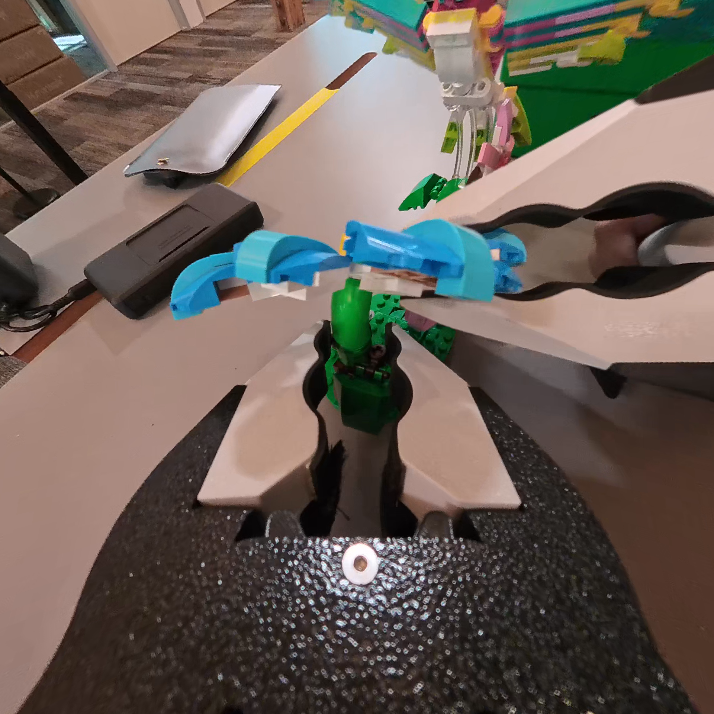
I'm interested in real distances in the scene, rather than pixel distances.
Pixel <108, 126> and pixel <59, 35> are 1689 mm apart.
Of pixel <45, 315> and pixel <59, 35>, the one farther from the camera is pixel <59, 35>.
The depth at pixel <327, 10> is 2784 mm.
